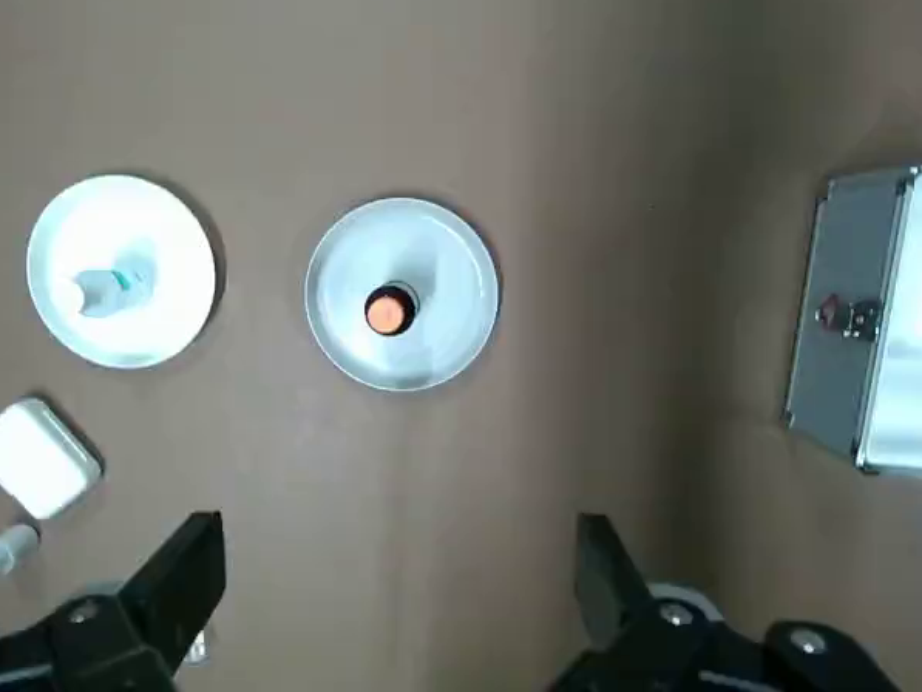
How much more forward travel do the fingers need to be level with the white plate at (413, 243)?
approximately 44 centimeters

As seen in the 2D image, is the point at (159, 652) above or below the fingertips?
below

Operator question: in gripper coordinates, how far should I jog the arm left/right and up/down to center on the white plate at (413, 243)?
2 centimeters left and 8 centimeters up

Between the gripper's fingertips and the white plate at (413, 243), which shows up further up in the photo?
the white plate at (413, 243)

